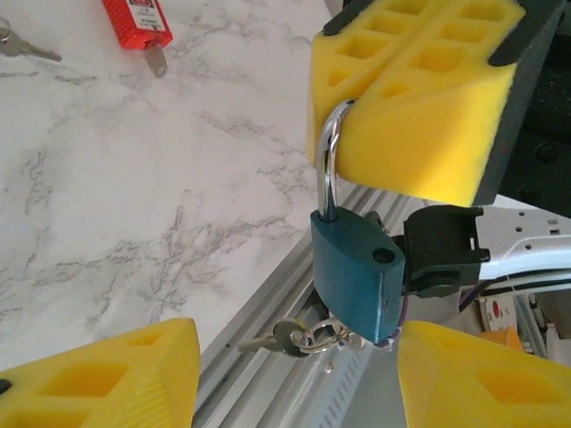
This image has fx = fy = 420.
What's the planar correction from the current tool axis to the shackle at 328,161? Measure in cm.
Right by 0.6 cm / up by 3.9 cm.
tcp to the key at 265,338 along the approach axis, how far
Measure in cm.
18.2 cm.
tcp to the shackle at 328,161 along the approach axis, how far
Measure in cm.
1.4 cm.
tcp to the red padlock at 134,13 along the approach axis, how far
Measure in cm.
27.0 cm.
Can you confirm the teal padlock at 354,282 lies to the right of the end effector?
Yep.
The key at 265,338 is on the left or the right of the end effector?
Left.
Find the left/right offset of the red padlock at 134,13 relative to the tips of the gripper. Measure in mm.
Left by 126 mm.
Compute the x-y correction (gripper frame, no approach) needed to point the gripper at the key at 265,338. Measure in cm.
Left by 2.9 cm / down by 19.1 cm.
